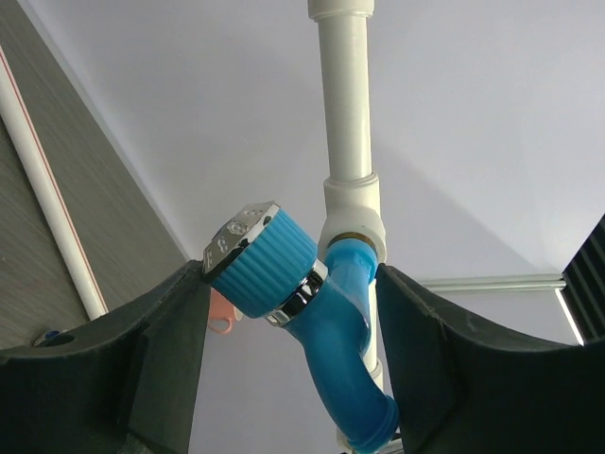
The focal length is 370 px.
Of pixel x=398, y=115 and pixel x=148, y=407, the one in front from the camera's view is pixel x=148, y=407.
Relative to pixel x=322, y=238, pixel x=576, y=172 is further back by nineteen inches.
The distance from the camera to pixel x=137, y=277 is twenty-six inches.
